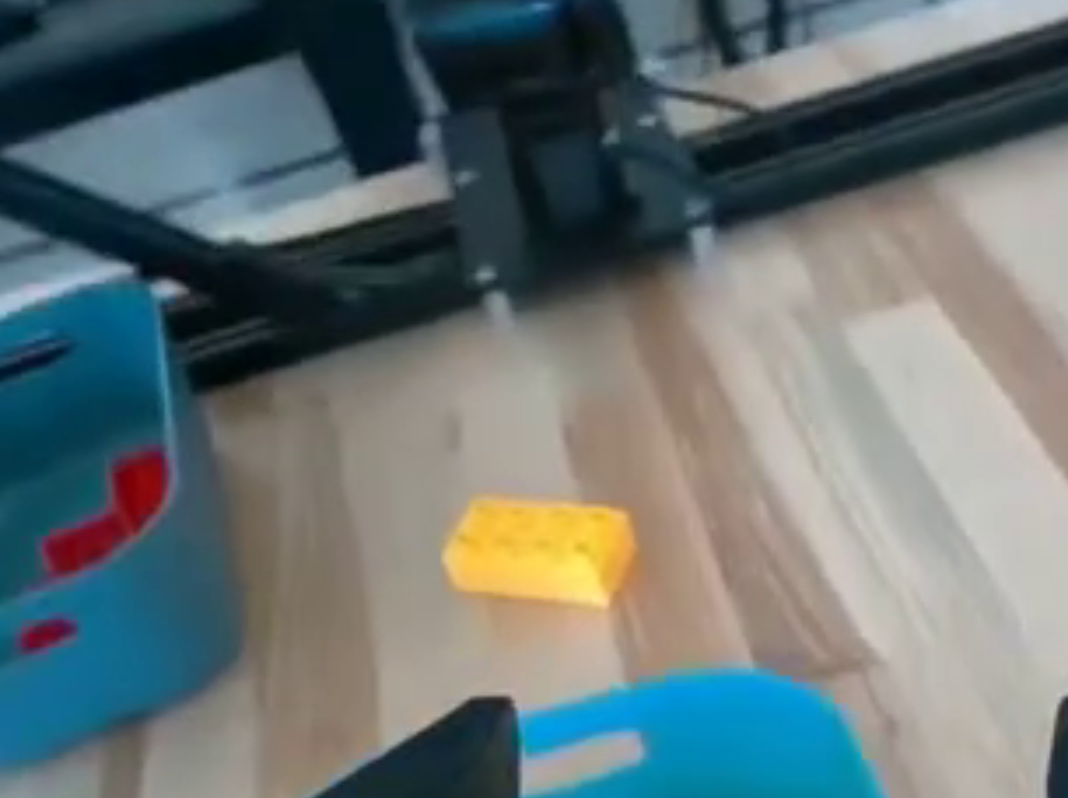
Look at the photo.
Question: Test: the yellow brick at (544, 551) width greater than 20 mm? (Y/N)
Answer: Y

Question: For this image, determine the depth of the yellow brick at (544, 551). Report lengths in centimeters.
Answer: 41.3 cm

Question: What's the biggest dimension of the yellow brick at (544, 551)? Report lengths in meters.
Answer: 0.070 m

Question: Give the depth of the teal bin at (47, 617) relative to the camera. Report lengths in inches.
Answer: 14.5 in

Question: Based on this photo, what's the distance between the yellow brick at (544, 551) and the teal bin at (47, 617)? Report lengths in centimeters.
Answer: 16.6 cm

